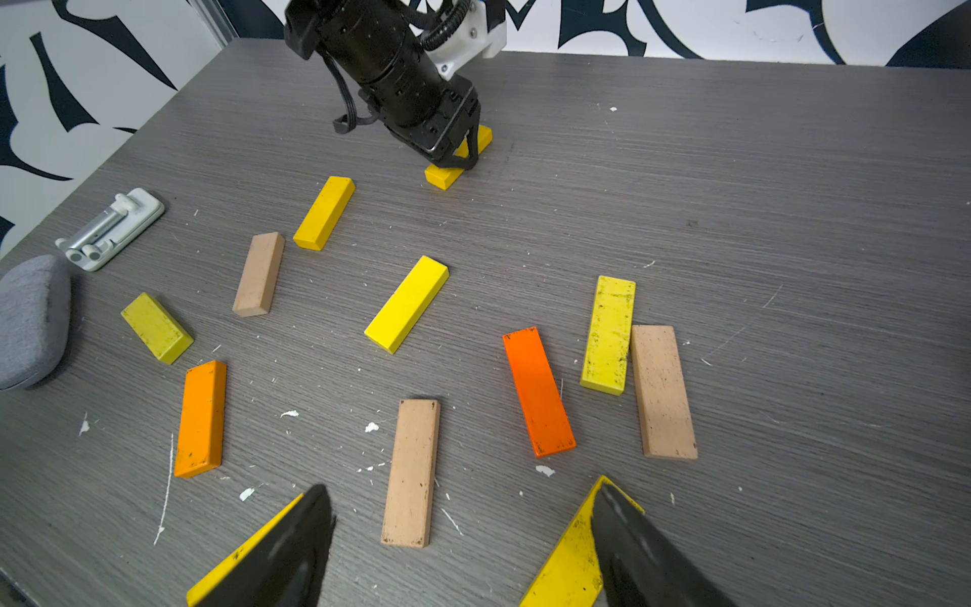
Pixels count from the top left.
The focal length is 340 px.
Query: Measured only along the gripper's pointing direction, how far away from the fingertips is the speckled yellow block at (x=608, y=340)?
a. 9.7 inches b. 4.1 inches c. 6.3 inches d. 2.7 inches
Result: c
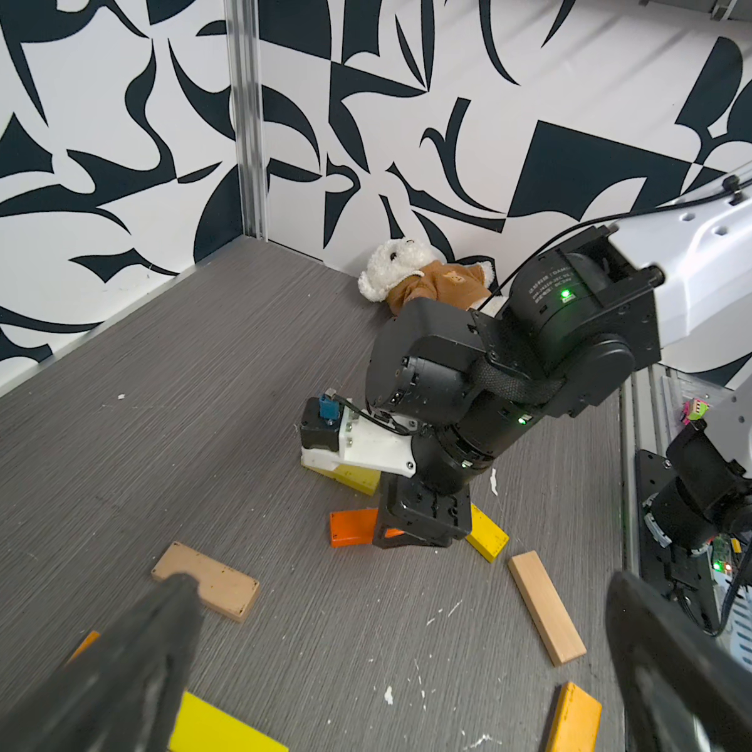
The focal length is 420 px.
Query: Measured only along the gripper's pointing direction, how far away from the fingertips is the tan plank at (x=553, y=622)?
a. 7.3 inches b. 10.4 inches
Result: a
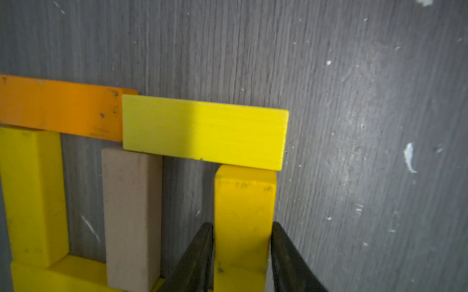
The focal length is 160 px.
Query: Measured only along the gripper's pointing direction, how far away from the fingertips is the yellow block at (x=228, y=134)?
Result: 0.5 inches
